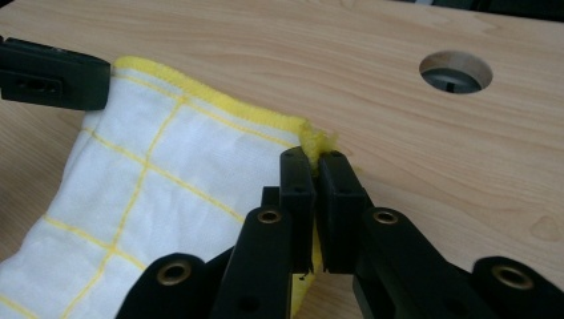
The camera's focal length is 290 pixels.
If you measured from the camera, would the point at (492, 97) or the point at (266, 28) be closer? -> the point at (492, 97)
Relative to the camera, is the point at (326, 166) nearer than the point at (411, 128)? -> yes
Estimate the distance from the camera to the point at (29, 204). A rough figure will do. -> ~20 centimetres
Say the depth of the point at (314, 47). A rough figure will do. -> ~25 centimetres
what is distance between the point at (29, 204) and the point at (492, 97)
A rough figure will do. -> ~33 centimetres
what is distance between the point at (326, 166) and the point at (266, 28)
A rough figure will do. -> ~23 centimetres
